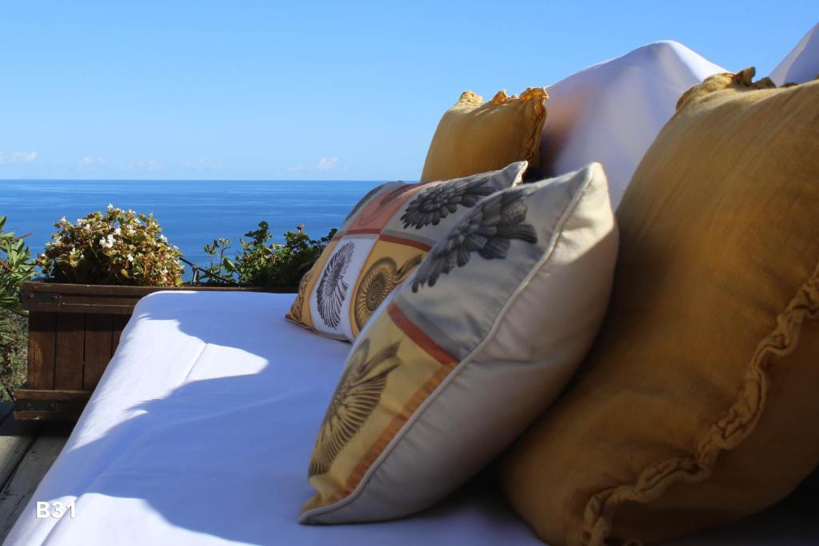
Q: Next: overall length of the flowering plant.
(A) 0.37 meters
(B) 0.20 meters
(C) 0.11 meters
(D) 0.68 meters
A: (A) 0.37 meters
